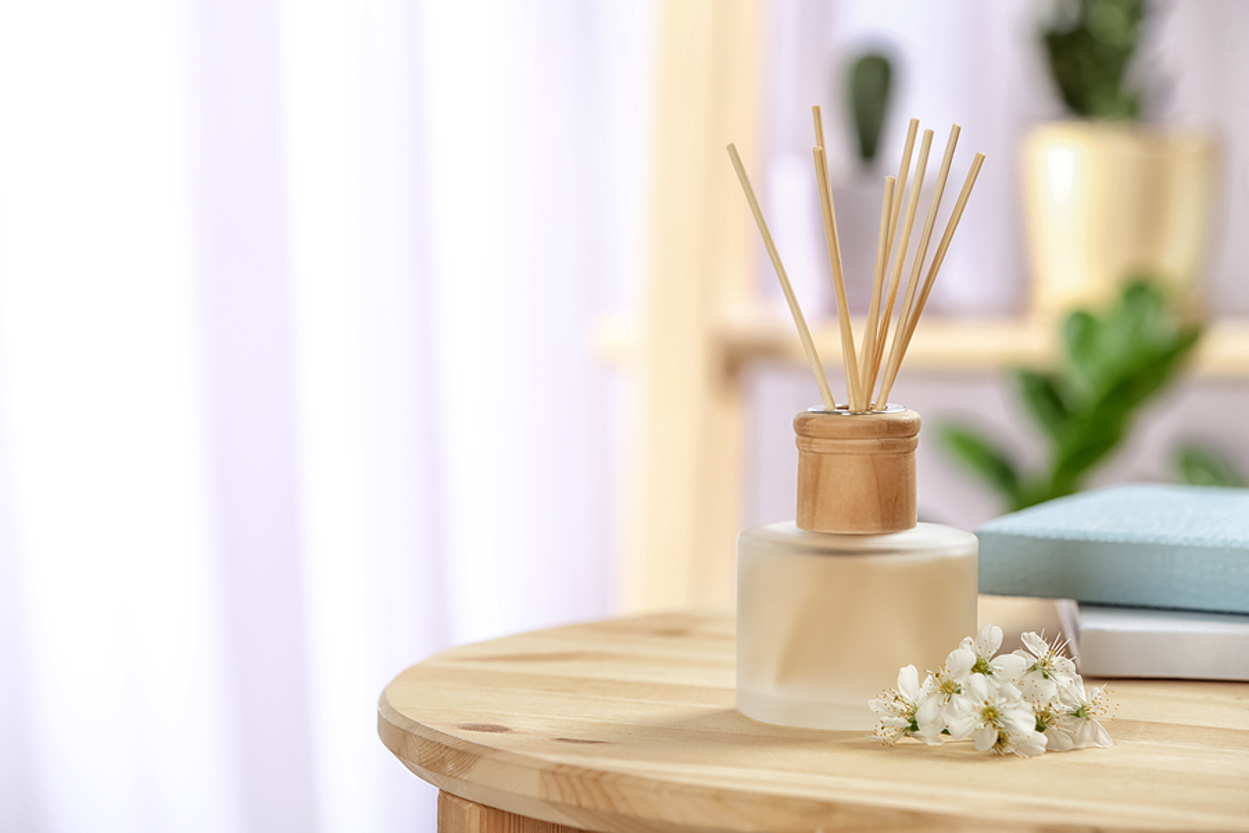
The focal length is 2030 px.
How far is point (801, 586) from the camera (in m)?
0.623
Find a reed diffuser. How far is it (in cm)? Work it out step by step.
Location: (854, 494)
Opposite edges: (829, 728), (912, 120)
Size in pixels = sqrt((912 - 829)**2 + (728 - 120)**2) = 614 px
Real size ~ 18.9 cm
Depth = focal length * real size / size in pixels = 2030 * 18.9 / 614 = 62.5 cm
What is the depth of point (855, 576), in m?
0.619
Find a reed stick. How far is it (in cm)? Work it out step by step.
Location: (918, 270)
Opposite edges: (879, 406), (956, 125)
Size in pixels = sqrt((956 - 879)**2 + (406 - 125)**2) = 291 px
Real size ~ 9.3 cm
Depth = focal length * real size / size in pixels = 2030 * 9.3 / 291 = 64.9 cm
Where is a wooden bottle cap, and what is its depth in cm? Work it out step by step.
Location: (856, 469)
Opposite edges: (831, 532), (890, 406)
Size in pixels = sqrt((890 - 831)**2 + (532 - 406)**2) = 139 px
Real size ~ 4.3 cm
Depth = focal length * real size / size in pixels = 2030 * 4.3 / 139 = 62.8 cm
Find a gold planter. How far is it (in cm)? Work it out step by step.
Location: (1115, 211)
Opposite edges: (1029, 236), (1213, 182)
Size in pixels = sqrt((1213 - 1029)**2 + (236 - 182)**2) = 192 px
Real size ~ 14.0 cm
Depth = focal length * real size / size in pixels = 2030 * 14.0 / 192 = 148.0 cm
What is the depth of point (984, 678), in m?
0.603
